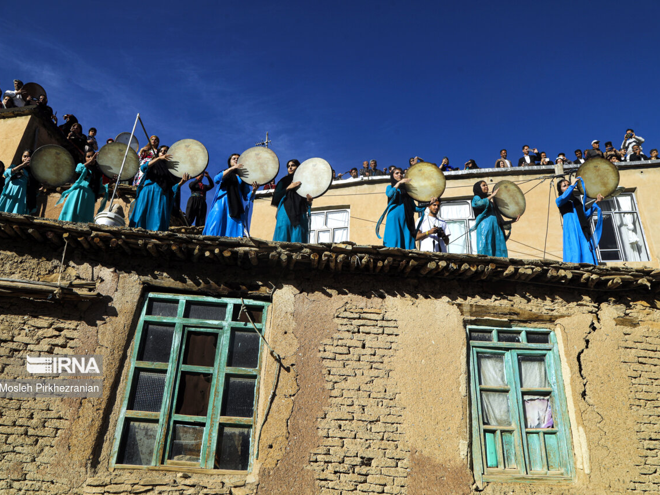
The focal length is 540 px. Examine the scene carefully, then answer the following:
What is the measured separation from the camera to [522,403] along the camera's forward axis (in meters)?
6.29

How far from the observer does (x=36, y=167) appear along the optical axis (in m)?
8.73

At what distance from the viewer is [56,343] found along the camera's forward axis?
5981 mm

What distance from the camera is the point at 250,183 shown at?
332 inches

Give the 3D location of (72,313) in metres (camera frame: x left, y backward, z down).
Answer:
(2.95, -6.19, 0.75)

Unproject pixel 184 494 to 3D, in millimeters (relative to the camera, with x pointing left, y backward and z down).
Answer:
(1467, -5462, 2500)

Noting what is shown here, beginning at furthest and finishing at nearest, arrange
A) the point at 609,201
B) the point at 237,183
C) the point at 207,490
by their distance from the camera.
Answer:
the point at 609,201 > the point at 237,183 > the point at 207,490

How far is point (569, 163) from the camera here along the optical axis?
12.3 meters

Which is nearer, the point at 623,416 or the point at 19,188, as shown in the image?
the point at 623,416

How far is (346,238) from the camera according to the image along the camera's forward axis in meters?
13.2

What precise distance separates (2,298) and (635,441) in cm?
726

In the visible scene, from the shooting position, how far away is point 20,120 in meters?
11.6

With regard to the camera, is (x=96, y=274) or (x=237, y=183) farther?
(x=237, y=183)

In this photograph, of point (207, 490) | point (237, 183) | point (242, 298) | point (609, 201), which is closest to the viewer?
point (207, 490)

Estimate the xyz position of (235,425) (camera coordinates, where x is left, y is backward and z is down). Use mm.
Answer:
(1041, -5983, 1966)

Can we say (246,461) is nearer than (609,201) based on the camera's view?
Yes

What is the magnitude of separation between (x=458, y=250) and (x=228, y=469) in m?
7.82

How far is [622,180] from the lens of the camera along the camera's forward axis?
12134 millimetres

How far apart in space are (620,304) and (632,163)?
660 cm

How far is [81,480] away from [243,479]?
162 centimetres

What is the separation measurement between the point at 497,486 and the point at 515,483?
20 centimetres

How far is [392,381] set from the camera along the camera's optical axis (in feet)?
20.2

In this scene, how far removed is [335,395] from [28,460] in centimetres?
321
